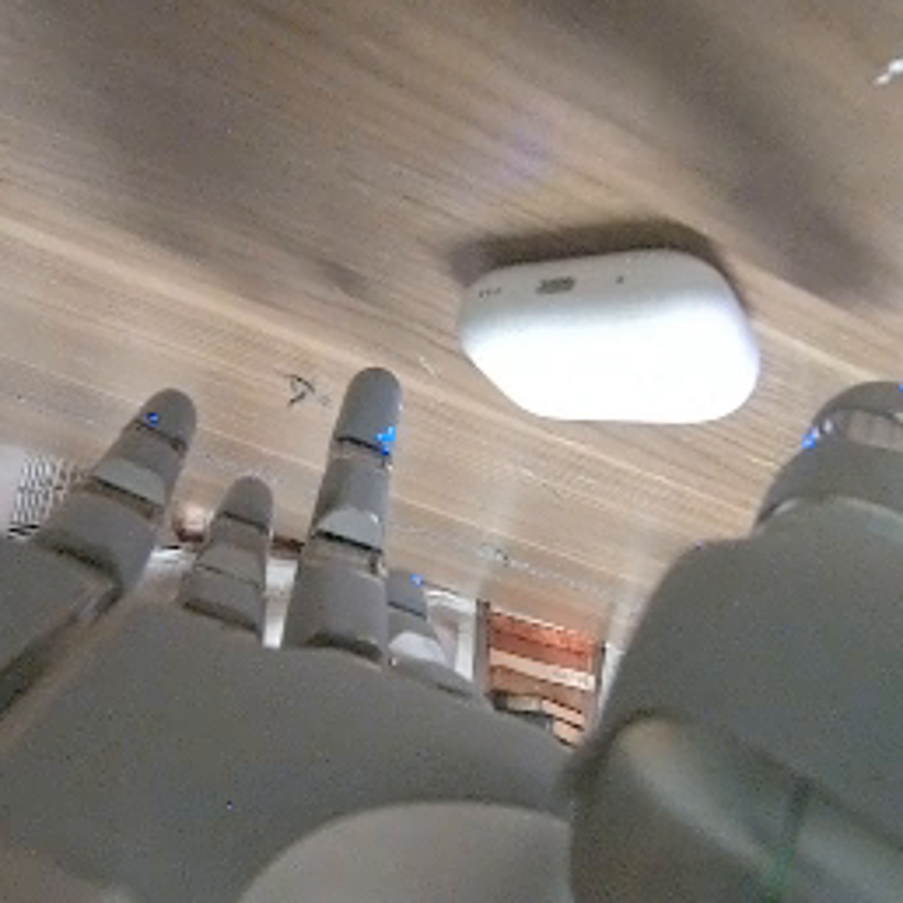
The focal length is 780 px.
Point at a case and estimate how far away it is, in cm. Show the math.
Position in the image: (607, 337)
Opposite edges: (460, 336), (754, 336)
Size in pixels = 754 - 460 = 294 px
Physical size ≈ 5.9 cm
Depth = focal length × physical size / size in pixels = 780 × 5.9 / 294 = 15.7 cm
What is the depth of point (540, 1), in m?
0.106
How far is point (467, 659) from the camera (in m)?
0.782
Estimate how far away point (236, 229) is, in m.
0.193
